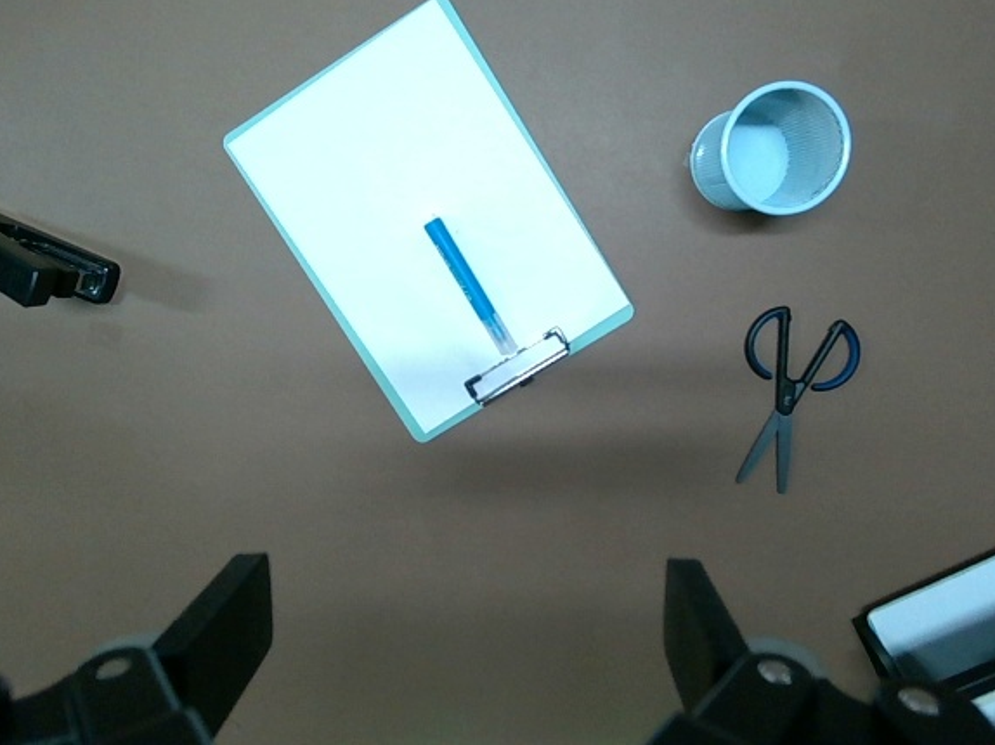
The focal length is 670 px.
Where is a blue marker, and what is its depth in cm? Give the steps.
Location: (439, 234)
Endpoints: (430, 220), (511, 354)
Size in pixels = sqrt((511 - 430)**2 + (354 - 220)**2) = 157 px
Actual size ~ 13.1 cm
Depth = focal length * actual size / size in pixels = 670 * 13.1 / 157 = 55.9 cm
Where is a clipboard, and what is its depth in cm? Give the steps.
Location: (404, 137)
Endpoints: (331, 65), (526, 381)
Size in pixels = sqrt((526 - 331)**2 + (381 - 65)**2) = 371 px
Actual size ~ 30.8 cm
Depth = focal length * actual size / size in pixels = 670 * 30.8 / 371 = 55.6 cm
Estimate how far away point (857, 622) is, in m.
0.602
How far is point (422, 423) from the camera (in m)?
0.587
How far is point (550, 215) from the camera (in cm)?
56.1
